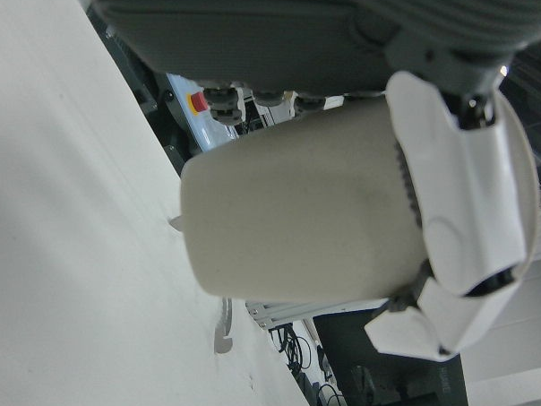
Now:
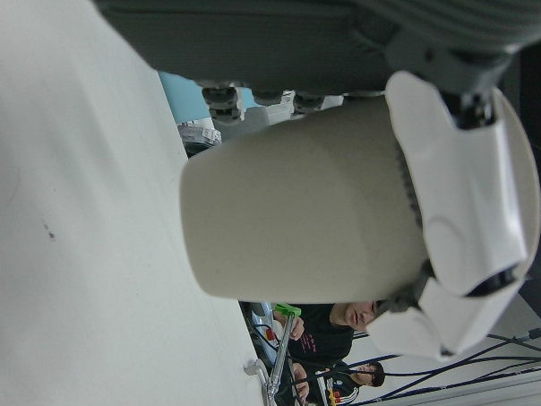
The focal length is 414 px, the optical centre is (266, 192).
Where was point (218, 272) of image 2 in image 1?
moved
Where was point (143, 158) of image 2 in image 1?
out of view
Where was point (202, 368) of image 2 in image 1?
[57, 194]
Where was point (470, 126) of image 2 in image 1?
on the gripper
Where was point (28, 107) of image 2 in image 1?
out of view
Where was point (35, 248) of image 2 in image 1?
out of view
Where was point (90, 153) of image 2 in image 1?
out of view
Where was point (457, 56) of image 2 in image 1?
on the gripper
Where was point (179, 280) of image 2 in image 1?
out of view
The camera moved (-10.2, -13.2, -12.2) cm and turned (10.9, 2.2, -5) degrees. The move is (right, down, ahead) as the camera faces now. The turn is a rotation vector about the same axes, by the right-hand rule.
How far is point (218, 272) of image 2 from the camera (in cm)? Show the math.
In image 1: it moved, so can't triangulate
Depth ≈ 12.5 cm
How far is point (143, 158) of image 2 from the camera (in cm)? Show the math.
In image 1: out of view, so can't triangulate
Depth ≈ 38.8 cm
